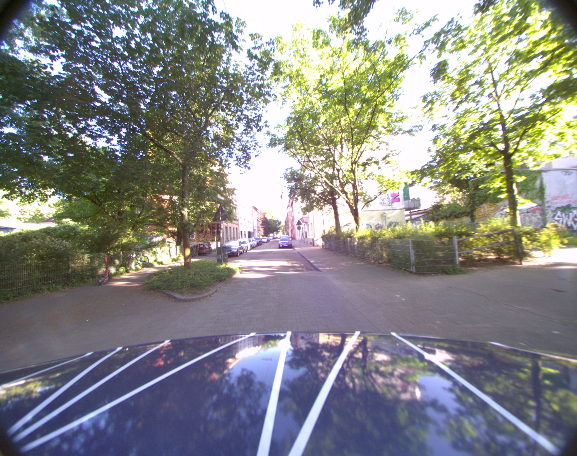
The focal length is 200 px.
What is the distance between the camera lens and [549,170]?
44.9 feet

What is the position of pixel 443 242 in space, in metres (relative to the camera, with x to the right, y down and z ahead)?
(5.47, 0.44, 7.19)

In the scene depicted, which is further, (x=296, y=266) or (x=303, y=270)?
(x=296, y=266)

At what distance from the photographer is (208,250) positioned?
1971 cm

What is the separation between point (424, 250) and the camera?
6.45 metres

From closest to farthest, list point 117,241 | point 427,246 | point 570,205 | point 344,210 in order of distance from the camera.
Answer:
point 427,246
point 117,241
point 570,205
point 344,210

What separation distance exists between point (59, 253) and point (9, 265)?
3.70 ft

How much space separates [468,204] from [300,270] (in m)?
14.8

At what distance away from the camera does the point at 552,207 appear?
13.7 m

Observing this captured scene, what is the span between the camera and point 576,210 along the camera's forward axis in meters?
13.7

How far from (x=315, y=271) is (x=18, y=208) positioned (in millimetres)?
81334

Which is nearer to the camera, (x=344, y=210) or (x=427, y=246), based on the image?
(x=427, y=246)

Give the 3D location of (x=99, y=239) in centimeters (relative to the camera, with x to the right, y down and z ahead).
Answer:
(-1024, 47, 1090)

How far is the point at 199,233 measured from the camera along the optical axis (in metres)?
27.6

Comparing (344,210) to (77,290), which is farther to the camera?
(344,210)

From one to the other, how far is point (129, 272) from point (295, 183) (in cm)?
1401

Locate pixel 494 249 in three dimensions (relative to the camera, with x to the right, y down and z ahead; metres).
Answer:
(7.70, 0.74, 7.63)

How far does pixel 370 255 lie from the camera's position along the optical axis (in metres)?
9.62

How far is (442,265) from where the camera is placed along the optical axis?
651cm

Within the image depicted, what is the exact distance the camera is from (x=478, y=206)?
1491 cm

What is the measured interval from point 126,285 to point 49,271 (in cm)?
224

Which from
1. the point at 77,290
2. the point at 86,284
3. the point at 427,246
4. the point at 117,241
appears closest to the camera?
the point at 427,246

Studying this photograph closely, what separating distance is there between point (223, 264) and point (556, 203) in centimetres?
2171
